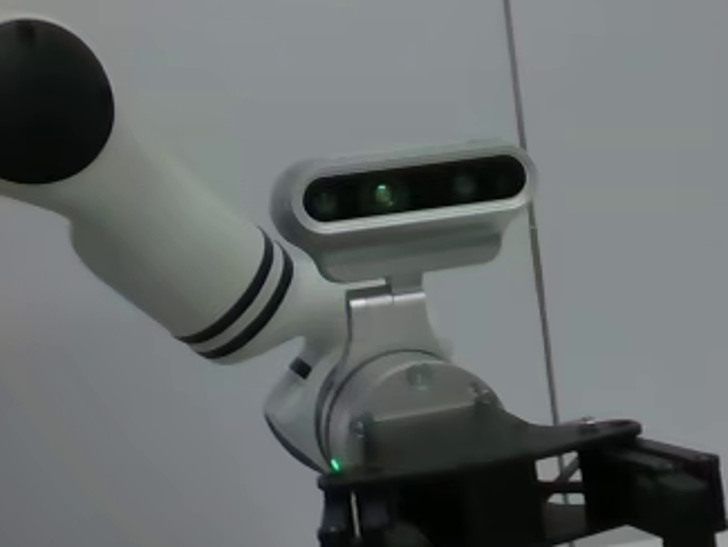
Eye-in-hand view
| the spot at pixel (350, 131) observed depth | 36.7 inches |
| distance camera to the spot at pixel (19, 510) | 37.7 inches |
| the spot at pixel (162, 469) depth | 37.7 inches |
| the spot at pixel (713, 193) depth | 37.3 inches |
| the spot at pixel (101, 30) depth value | 36.4 inches |
| the spot at pixel (63, 276) depth from viewpoint | 36.9 inches |
| depth of the spot at pixel (478, 344) | 37.8 inches |
| the spot at pixel (101, 30) to the spot at pixel (713, 193) straight line | 17.3 inches |
